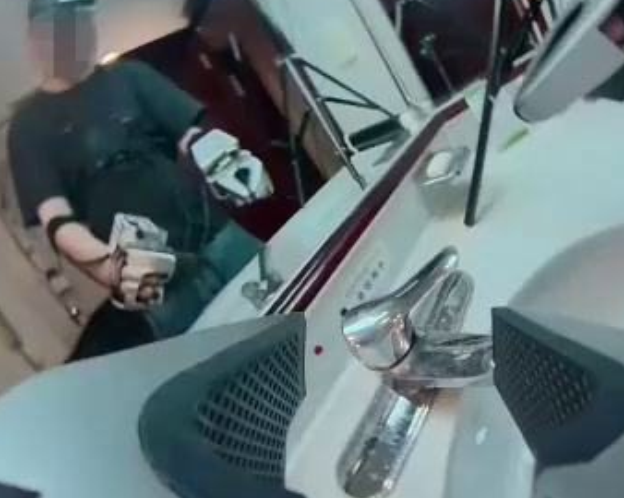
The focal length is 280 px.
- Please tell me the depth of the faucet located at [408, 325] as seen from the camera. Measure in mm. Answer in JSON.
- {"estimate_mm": 233}
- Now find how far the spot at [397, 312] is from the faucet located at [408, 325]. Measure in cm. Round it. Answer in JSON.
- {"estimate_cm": 2}
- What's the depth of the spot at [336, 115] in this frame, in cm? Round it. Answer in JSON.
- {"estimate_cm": 105}
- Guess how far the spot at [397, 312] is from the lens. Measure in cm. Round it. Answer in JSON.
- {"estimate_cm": 23}
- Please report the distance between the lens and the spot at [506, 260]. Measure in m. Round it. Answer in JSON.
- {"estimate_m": 0.29}
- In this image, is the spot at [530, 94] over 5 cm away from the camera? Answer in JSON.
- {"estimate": true}
